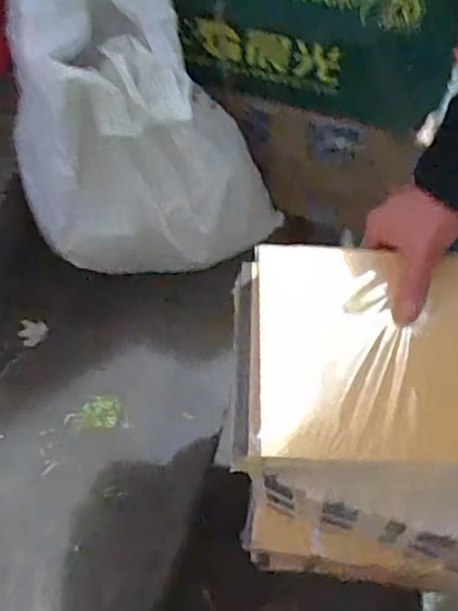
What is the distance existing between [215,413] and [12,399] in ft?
0.819

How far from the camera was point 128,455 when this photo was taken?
0.757 metres

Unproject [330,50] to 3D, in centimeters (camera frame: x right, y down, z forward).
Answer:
(10.4, -26.0, 64.2)

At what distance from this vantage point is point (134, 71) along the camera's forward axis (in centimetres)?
54.2

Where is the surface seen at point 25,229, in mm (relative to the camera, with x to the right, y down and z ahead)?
(-247, -92, 768)

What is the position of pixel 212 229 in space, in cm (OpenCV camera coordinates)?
(-2.0, -9.1, 76.3)

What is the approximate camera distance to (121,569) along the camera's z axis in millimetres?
712

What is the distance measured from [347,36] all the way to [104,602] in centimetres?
64.2

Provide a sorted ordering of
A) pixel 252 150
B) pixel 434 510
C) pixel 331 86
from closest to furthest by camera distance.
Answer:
pixel 434 510
pixel 331 86
pixel 252 150

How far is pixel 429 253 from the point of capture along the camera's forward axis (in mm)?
501

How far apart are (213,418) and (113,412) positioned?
0.400 feet

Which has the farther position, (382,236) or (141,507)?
(141,507)

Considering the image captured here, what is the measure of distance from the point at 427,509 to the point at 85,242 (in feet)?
1.459

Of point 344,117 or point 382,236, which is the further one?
point 344,117

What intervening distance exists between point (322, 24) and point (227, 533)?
60.0 centimetres

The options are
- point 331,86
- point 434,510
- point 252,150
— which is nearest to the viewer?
point 434,510

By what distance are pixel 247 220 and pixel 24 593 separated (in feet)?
1.659

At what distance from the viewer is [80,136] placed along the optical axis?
1.809 ft

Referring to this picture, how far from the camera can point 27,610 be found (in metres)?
0.686

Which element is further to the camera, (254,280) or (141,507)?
(141,507)

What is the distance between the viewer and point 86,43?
0.514 metres

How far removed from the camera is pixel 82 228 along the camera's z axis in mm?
689

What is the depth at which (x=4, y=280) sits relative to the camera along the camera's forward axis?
77.8 centimetres
